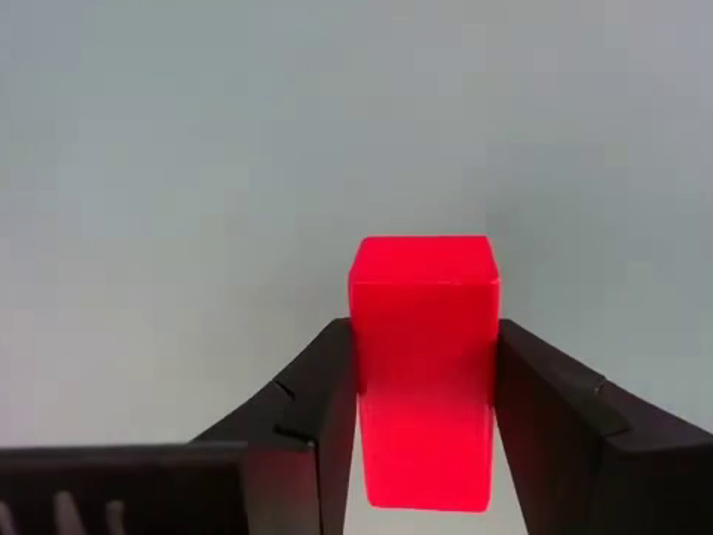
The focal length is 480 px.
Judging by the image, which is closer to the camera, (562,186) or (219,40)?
(562,186)

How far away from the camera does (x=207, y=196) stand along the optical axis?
16.1cm

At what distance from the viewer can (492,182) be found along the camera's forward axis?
0.136 m

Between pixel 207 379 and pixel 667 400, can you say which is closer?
pixel 667 400

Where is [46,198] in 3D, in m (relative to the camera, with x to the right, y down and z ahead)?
(-0.110, -0.025, 0.178)

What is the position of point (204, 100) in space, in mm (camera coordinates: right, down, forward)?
(-48, -54, 158)

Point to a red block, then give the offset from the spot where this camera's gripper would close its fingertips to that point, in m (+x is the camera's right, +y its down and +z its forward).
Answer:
(421, 364), offset (-0.005, 0.001, -0.014)

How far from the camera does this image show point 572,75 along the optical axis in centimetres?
12.8

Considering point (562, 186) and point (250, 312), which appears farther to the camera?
point (250, 312)

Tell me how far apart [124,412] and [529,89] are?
0.563 ft

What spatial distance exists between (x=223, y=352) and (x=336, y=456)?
0.316ft

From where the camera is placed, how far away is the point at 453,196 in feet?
0.458

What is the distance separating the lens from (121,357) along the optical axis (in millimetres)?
176

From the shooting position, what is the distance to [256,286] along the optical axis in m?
0.159

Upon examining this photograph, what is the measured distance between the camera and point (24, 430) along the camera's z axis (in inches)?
7.50

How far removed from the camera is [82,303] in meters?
0.178

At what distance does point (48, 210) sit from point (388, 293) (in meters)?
0.147

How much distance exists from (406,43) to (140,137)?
0.093 metres
